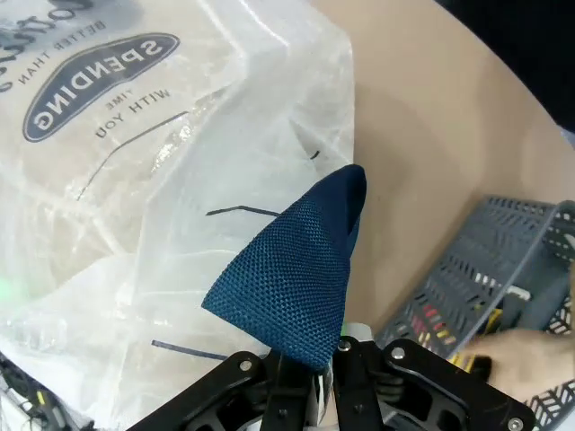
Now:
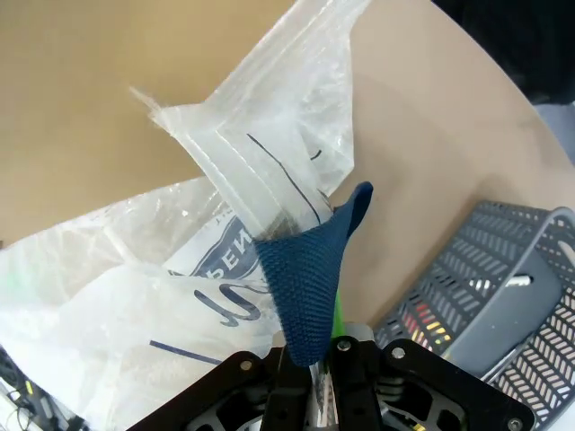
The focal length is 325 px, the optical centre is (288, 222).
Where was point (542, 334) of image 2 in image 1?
[551, 328]
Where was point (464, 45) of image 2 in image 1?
[461, 38]
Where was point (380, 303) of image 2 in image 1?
[386, 303]
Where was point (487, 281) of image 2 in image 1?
[492, 279]
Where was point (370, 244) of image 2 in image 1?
[374, 245]
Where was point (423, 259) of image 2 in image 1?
[428, 258]
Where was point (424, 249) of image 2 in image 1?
[429, 247]
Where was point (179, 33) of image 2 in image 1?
hidden
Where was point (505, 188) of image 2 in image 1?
[509, 182]
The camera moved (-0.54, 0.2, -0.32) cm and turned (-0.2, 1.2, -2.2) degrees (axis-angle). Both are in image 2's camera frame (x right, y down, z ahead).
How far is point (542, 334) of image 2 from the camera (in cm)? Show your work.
Match in image 1: (551, 328)
Lens distortion: too large to triangulate
Depth by eye ≈ 31.1 cm
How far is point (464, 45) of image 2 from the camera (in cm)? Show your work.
Match in image 1: (461, 38)
Lens distortion: too large to triangulate
Depth by eye ≈ 27.2 cm
